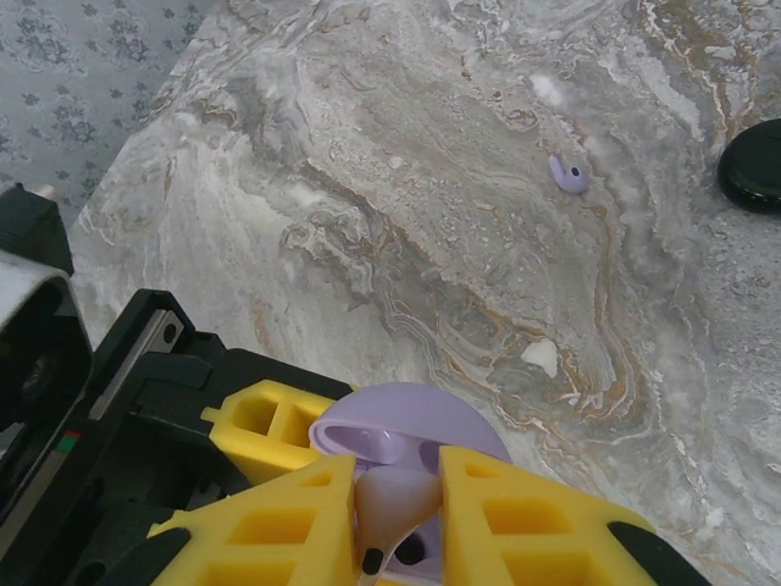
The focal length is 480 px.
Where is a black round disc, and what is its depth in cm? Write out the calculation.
Pixel: (751, 165)
Edge pixels: (748, 128), (748, 209)
Span in the image = 209 - 128 = 81 px
Real span ≈ 4.1 cm
Distance = focal length · real span / span in the image = 480 · 4.1 / 81 = 24.3 cm
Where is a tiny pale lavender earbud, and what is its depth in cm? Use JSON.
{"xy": [391, 506], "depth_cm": 8.2}
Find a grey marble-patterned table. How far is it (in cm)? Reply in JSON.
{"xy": [366, 182], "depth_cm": 36.3}
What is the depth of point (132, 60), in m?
0.564
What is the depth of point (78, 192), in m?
0.584
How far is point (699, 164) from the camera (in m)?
0.260
